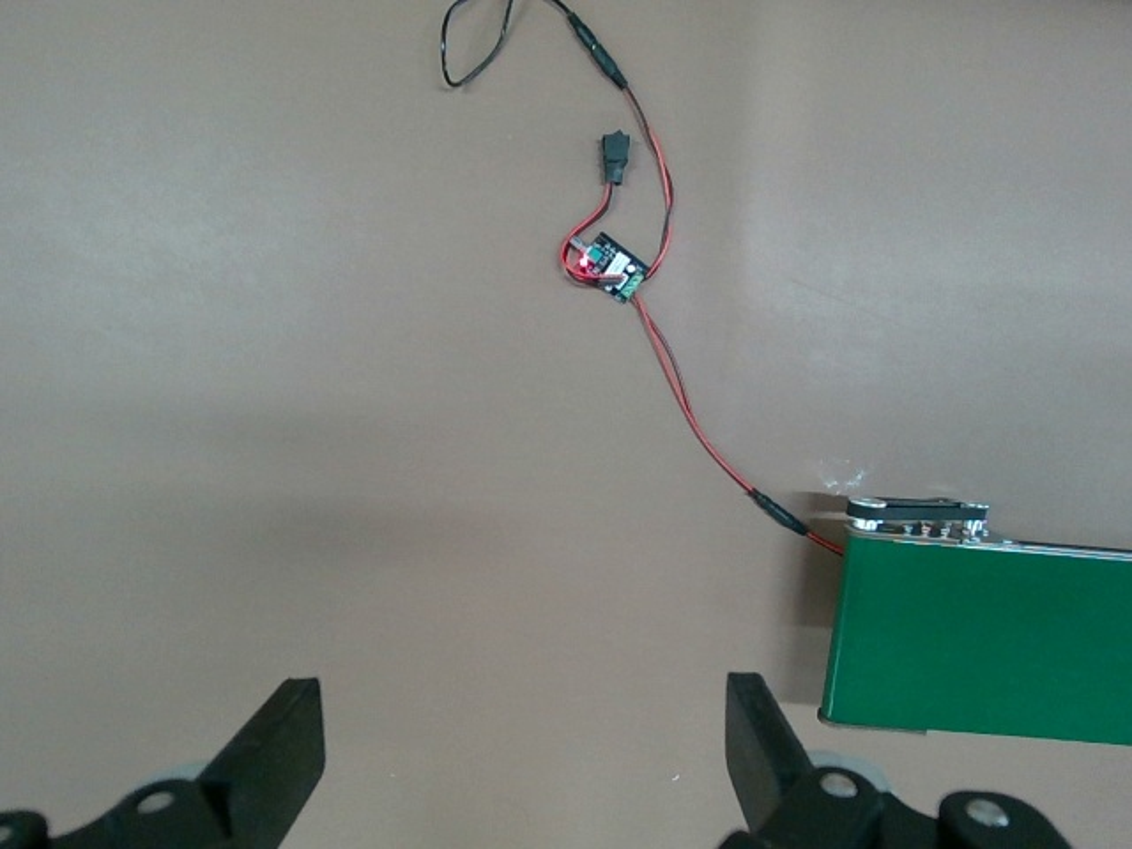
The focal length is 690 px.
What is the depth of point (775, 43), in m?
0.53
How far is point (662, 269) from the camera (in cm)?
55.2
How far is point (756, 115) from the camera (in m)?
0.54
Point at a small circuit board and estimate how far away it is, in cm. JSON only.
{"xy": [604, 257], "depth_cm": 53.9}
